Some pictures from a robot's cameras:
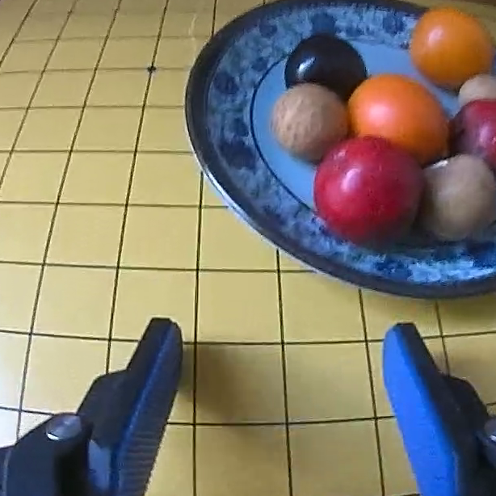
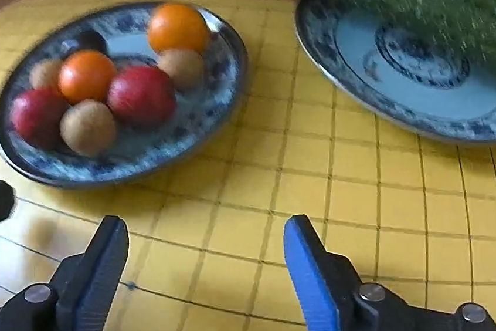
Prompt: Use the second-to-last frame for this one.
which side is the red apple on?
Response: right

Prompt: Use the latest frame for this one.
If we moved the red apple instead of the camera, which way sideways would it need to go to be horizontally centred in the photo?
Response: right

